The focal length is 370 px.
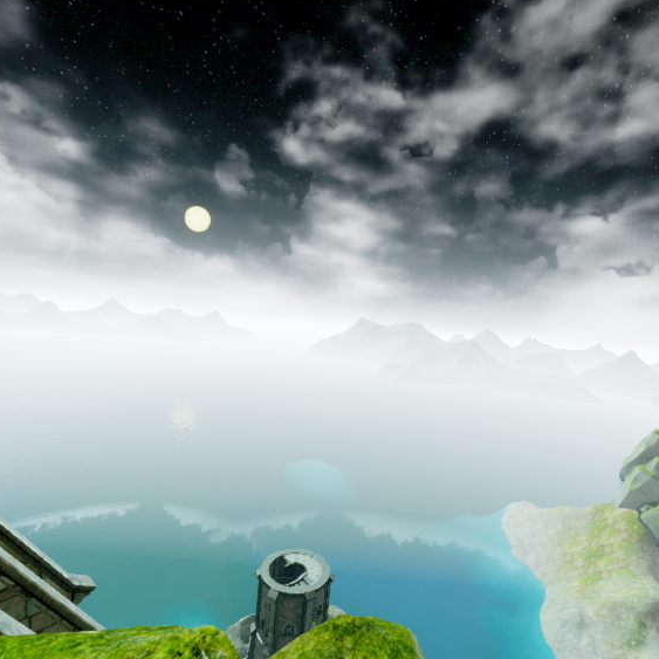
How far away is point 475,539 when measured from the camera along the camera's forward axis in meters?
75.3

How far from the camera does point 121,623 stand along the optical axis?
170 ft

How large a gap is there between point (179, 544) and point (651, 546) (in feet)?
278

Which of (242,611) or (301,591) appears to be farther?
(242,611)

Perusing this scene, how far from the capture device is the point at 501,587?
62275 millimetres

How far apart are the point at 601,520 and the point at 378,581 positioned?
1624 inches

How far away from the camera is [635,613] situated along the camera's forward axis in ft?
148

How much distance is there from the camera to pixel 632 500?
61.8m

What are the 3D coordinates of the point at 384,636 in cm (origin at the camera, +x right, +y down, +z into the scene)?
(45, 250, 293)

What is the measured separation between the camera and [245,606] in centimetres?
6243

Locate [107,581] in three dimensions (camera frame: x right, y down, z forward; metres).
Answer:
(-39.75, 45.62, 67.20)

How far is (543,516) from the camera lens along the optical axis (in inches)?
2864

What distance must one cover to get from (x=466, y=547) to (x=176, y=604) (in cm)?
5440

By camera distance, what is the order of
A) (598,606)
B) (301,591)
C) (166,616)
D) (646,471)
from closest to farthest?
(301,591)
(598,606)
(166,616)
(646,471)

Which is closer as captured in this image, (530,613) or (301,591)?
(301,591)

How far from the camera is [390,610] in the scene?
204ft

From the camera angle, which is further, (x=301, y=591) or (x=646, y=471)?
(x=646, y=471)

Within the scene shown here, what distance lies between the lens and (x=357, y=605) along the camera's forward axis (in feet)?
205

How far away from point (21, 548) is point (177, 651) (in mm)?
15605

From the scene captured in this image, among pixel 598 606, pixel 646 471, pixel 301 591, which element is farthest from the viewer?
pixel 646 471

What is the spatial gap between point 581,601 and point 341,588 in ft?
124

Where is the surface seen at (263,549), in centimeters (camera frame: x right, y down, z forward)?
(-1360, 4690, 7798)

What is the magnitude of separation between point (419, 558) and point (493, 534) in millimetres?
16408
